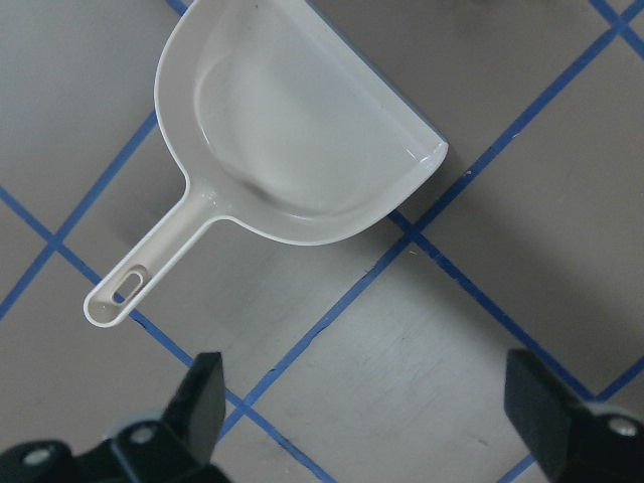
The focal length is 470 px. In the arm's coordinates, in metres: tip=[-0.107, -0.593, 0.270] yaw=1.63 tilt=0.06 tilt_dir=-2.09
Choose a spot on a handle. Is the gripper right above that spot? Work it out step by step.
Handle: at (113, 299)
Spot straight below the gripper: (366, 231)
Offset right in the image ≈ -0.191 m
Offset up in the image ≈ -0.036 m
Image right, in the arm's axes = (cos(yaw), sin(yaw)) = (cos(1.63), sin(1.63)) = (-0.059, 0.998)
Image up, in the arm's axes = (-sin(yaw), cos(yaw)) = (-0.998, -0.059)
Move = offset right × image right + offset up × image up = -0.191 × (-0.059, 0.998) + (-0.036) × (-0.998, -0.059) = (0.047, -0.188) m
Goal = tip + move = (-0.107, -0.593) + (0.047, -0.188) = (-0.060, -0.781) m
Length of the move = √(0.047² + (-0.188)²) = 0.194 m
Lined up (within 0.02 m)? 0.194 ≥ 0.02, so no
